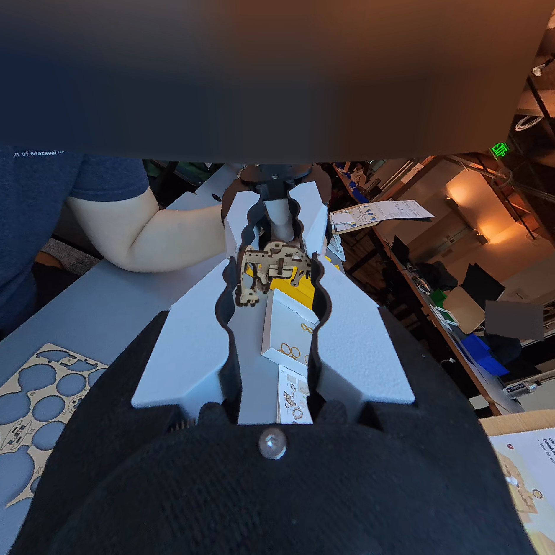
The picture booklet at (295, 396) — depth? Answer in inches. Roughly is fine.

18 in

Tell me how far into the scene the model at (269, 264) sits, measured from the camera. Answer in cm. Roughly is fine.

15 cm

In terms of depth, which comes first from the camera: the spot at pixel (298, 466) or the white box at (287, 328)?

The spot at pixel (298, 466)

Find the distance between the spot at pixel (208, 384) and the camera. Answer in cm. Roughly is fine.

7 cm

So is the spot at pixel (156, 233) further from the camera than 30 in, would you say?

No

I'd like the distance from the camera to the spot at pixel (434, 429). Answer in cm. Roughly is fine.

6 cm

